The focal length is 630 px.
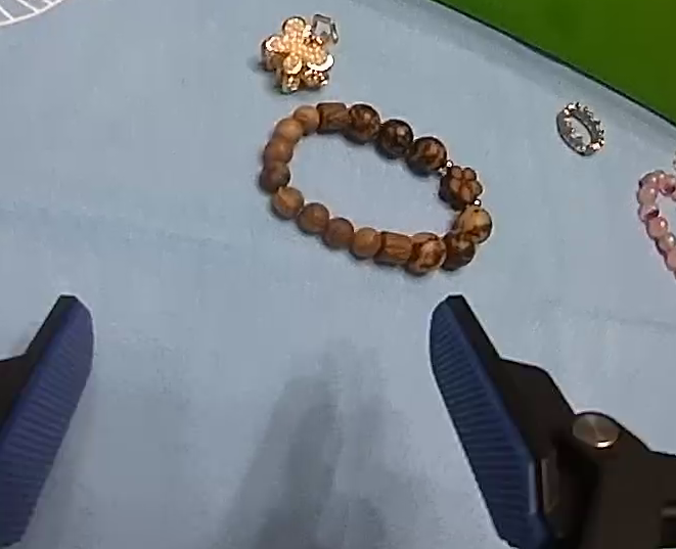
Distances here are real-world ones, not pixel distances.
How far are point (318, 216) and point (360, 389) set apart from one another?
48 millimetres

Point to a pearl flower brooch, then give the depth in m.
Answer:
(302, 54), 0.182 m

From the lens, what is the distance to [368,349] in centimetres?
16.6

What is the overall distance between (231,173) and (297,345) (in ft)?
0.166

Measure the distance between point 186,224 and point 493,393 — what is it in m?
0.094

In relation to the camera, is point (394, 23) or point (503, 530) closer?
point (503, 530)

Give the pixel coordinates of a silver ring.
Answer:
(583, 129)

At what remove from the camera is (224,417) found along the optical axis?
0.145 meters

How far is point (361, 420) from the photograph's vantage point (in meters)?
0.159

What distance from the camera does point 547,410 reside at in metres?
0.093

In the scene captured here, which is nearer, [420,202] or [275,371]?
[275,371]

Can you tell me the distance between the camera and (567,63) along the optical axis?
254 millimetres

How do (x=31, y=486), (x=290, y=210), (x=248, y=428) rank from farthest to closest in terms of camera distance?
(x=290, y=210) > (x=248, y=428) > (x=31, y=486)

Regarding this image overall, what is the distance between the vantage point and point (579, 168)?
9.11 inches

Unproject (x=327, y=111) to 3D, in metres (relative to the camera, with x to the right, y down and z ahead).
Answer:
(-0.003, -0.048, 0.183)

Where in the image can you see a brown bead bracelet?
[373, 187]

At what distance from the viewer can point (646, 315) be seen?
8.54 inches

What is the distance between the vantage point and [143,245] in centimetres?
15.1

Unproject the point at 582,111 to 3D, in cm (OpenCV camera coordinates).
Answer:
(10.4, -6.3, 24.3)

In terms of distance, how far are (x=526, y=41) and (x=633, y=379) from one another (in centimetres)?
14.5
